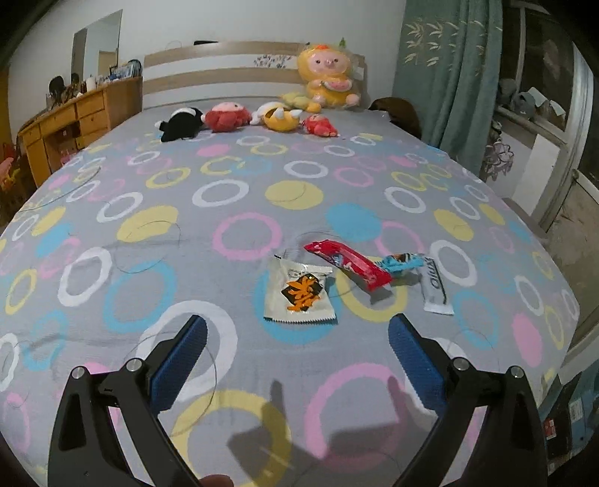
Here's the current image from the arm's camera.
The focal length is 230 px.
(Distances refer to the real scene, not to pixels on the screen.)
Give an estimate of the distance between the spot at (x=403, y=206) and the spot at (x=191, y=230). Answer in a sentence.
It comes to 40.0 cm.
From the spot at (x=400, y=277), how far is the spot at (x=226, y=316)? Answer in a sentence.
It comes to 22.7 cm.
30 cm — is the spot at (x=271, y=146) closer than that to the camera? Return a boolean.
False
